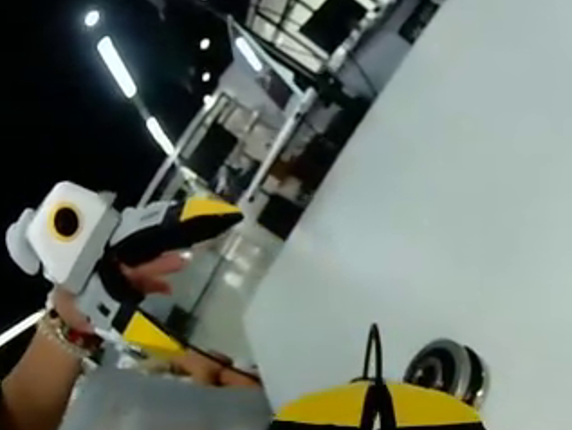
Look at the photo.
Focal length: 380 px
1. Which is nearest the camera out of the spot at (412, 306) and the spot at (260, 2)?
the spot at (412, 306)
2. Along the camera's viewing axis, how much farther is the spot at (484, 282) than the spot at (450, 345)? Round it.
1 inch
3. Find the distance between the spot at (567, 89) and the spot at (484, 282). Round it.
6 inches
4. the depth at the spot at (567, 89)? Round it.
8 inches
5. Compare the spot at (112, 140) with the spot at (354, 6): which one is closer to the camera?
the spot at (354, 6)
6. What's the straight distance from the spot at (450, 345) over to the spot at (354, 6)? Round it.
113 inches
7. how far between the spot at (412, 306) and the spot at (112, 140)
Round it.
180 inches
